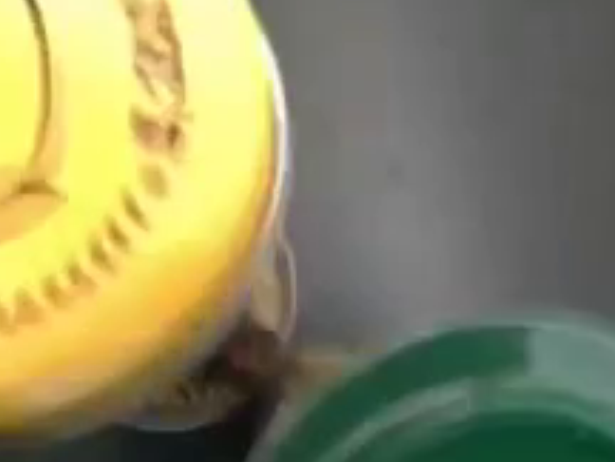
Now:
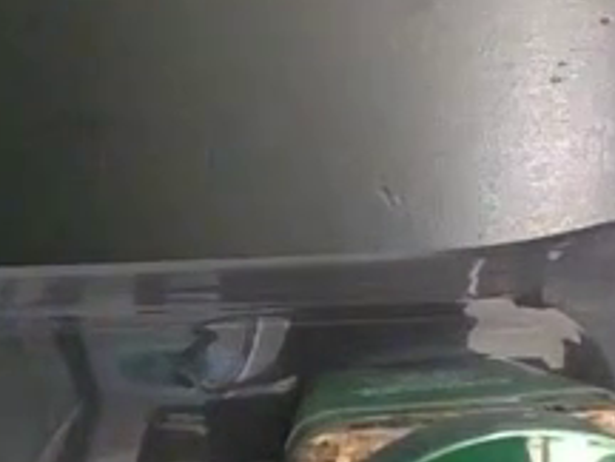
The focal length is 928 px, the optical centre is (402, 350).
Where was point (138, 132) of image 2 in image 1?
out of view
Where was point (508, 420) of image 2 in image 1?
moved
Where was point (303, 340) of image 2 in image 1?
out of view
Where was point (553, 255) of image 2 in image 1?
out of view
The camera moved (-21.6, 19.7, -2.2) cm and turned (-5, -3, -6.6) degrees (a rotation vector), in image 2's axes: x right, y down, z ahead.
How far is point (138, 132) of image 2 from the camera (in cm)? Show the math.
Match in image 1: out of view, so can't triangulate
Depth: about 18.8 cm
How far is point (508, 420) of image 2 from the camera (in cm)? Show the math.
Match in image 1: it moved, so can't triangulate
Depth: about 7.8 cm
